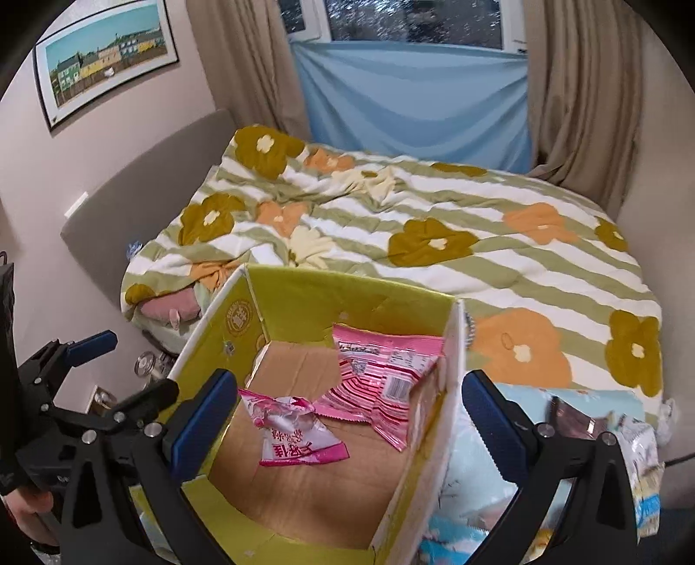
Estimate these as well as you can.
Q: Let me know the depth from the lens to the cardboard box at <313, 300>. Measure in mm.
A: Its depth is about 305 millimetres.
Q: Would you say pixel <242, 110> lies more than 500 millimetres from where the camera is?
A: Yes.
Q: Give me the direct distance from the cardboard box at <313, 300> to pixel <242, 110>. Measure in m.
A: approx 1.394 metres
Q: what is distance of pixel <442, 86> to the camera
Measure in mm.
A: The camera is 931 millimetres from pixel <442, 86>.
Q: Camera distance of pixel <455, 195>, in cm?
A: Estimated at 84.0 centimetres.
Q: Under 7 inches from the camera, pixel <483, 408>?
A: Yes.
